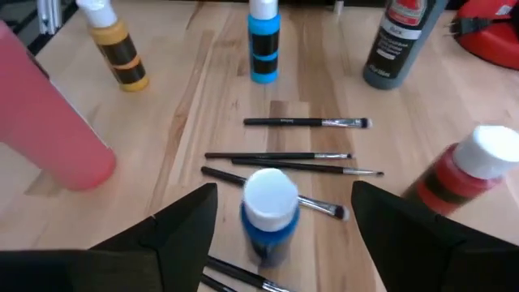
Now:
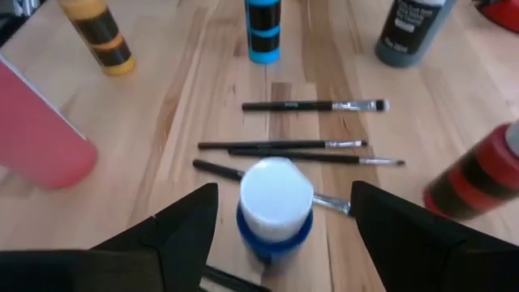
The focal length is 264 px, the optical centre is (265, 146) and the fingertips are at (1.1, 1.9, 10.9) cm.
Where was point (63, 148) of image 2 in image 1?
[91, 154]
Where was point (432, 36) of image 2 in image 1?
[410, 64]
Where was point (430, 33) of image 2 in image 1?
[408, 62]
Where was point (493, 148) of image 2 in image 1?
[445, 163]
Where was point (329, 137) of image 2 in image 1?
[319, 150]
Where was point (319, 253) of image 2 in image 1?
[307, 247]
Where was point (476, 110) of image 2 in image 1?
[447, 129]
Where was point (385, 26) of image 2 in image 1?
[370, 53]
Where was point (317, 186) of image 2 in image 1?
[307, 192]
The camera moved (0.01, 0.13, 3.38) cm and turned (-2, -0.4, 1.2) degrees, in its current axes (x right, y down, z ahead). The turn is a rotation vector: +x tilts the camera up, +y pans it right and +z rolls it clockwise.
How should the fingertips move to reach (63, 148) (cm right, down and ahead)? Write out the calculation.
Match in image 1: (91, 154)
Lens distortion: small
Corrected for the turn = (91, 154) rotated by (2, 0.4, -1.2) degrees = (94, 148)
Disparity in x = 94 - 63 = 31 px
Pixels from centre = 94 - 265 = -171 px
Depth = (focal length * move right - pixels from centre * move ahead) / disparity = (264 * 0.01 - (-171) * 3.38) / 31 = (2.64 - (-577.98)) / 31 = 580.62 / 31 = 18.7 cm
Right of the camera ~ -14.5 cm
Down from the camera ~ 0.1 cm
From the fingertips = (right, down, depth) - fingertips = (-14.5, 0.1, 18.7) - (1.1, 1.9, 10.9) = (-15.6, -1.8, 7.8) cm
Between the fingers? no
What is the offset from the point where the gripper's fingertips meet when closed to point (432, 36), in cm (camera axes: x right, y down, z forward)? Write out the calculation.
Match in image 1: (410, 64)
Lens distortion: small
Corrected for the turn = (410, 64) rotated by (2, 0.4, -1.2) degrees = (412, 50)
Disparity in x = 412 - 432 = -20 px
Pixels from centre = 412 - 265 = 147 px
Depth = (focal length * move right - pixels from centre * move ahead) / disparity = (264 * 0.01 - 147 * 3.38) / (-20) = (2.64 - 496.86) / (-20) = -494.22 / (-20) = 24.7 cm
Right of the camera ~ 15.9 cm
Down from the camera ~ -10.4 cm
From the fingertips = (right, down, depth) - fingertips = (15.9, -10.4, 24.7) - (1.1, 1.9, 10.9) = (14.8, -12.3, 13.8) cm
Between the fingers? no
